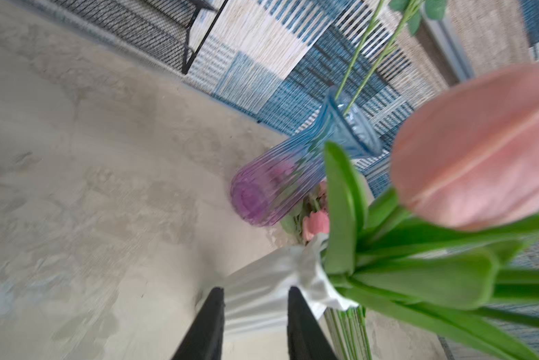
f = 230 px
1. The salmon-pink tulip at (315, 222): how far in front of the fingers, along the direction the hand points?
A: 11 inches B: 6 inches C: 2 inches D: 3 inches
A
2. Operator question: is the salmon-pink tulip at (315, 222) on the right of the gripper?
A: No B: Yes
B
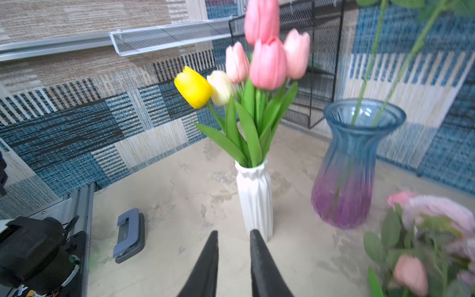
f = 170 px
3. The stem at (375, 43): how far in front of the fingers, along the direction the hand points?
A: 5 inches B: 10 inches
B
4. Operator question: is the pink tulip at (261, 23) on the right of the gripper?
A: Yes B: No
A
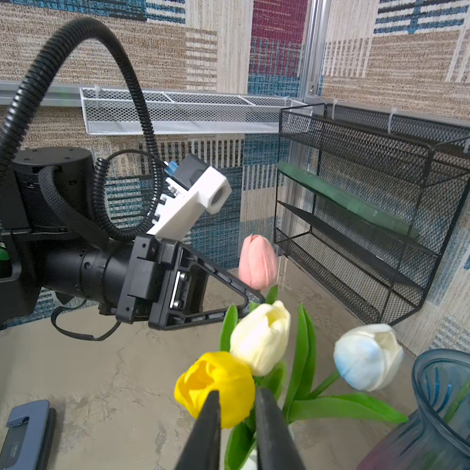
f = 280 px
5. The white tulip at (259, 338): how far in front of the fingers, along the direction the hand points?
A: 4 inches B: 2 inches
B
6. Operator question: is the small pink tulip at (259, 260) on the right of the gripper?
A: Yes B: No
A
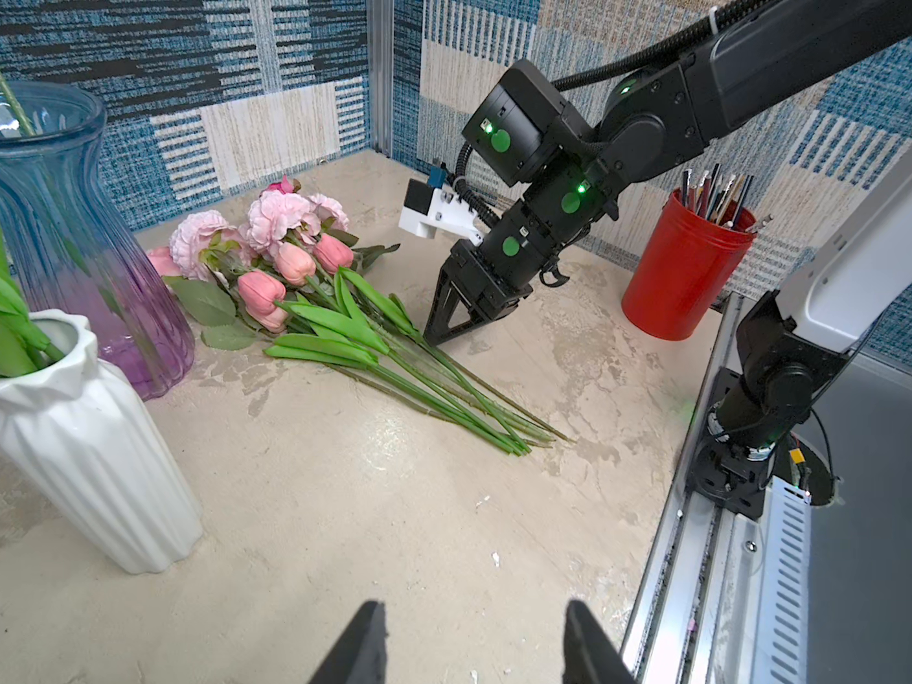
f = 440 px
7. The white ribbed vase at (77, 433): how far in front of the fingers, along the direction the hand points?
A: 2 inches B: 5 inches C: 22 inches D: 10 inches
B
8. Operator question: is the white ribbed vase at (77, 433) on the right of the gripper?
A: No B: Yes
A
